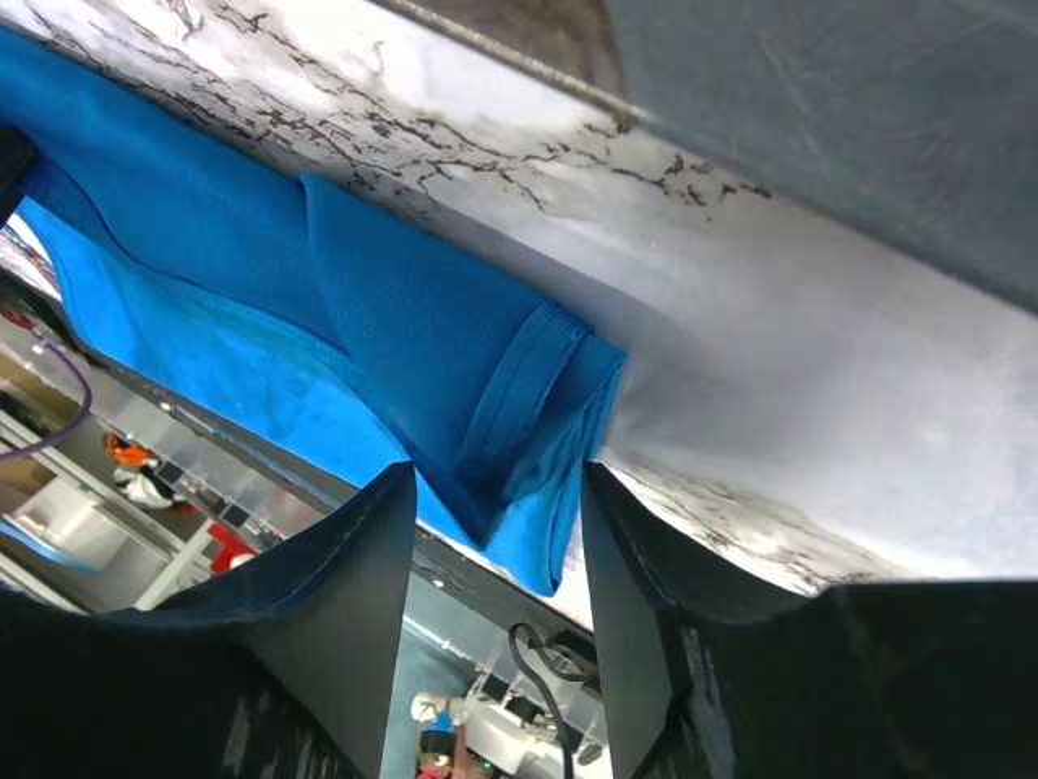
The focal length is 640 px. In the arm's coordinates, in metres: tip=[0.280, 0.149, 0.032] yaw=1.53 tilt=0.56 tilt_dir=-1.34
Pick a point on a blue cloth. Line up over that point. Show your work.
Blue cloth: pixel (265, 292)
Where the gripper would land: (538, 415)
Offset right in the image ≈ -0.066 m
Offset up in the image ≈ 0.022 m
Image right, in the arm's axes = (cos(yaw), sin(yaw)) = (cos(1.53), sin(1.53)) = (0.041, 0.999)
Image up, in the arm's axes = (-sin(yaw), cos(yaw)) = (-0.999, 0.041)
Move = offset right × image right + offset up × image up = -0.066 × (0.041, 0.999) + 0.022 × (-0.999, 0.041) = (-0.025, -0.065) m
Target = tip + move = (0.280, 0.149) + (-0.025, -0.065) = (0.255, 0.084) m
Length of the move = √((-0.025)² + (-0.065)²) = 0.070 m
Lined up before moving (within 0.02 m)? 0.070 ≥ 0.02, so no
